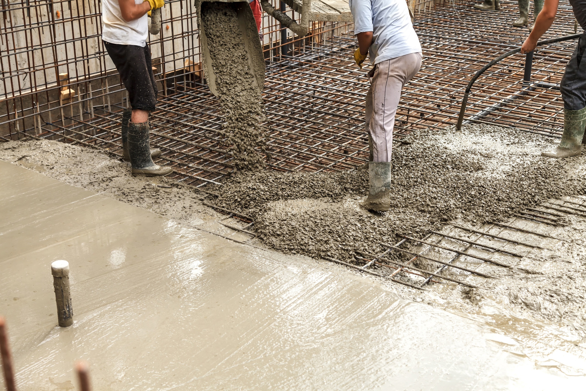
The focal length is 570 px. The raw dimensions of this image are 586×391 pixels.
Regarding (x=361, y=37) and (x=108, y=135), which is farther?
(x=108, y=135)

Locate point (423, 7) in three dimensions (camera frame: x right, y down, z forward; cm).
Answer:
(213, -308, 927)

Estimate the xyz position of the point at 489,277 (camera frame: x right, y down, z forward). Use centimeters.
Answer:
(94, 39, 269)

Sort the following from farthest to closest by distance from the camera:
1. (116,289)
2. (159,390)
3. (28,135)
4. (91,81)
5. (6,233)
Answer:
(91,81)
(28,135)
(6,233)
(116,289)
(159,390)

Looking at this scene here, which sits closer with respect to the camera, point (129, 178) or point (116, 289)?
point (116, 289)

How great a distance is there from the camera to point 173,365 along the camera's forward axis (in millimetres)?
2111

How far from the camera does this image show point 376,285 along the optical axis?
8.59 feet

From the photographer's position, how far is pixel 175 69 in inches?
218

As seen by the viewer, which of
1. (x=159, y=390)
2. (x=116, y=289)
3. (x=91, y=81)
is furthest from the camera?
(x=91, y=81)

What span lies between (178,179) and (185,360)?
6.56 ft

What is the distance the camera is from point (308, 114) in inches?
201

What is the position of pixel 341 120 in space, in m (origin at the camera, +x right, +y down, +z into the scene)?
(0.43, -0.66, 5.00)

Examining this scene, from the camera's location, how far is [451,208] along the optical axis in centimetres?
333

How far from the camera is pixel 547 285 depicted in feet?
8.48

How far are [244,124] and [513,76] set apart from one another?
3771 millimetres

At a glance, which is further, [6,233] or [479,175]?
[479,175]

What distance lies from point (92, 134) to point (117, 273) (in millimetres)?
2578

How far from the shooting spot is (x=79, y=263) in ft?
9.24

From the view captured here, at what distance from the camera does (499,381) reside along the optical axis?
2.02m

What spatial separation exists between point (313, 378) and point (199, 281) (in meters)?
0.85

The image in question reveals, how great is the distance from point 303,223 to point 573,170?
2.06 metres

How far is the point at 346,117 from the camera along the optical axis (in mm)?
4953

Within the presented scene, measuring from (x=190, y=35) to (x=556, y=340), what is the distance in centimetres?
487
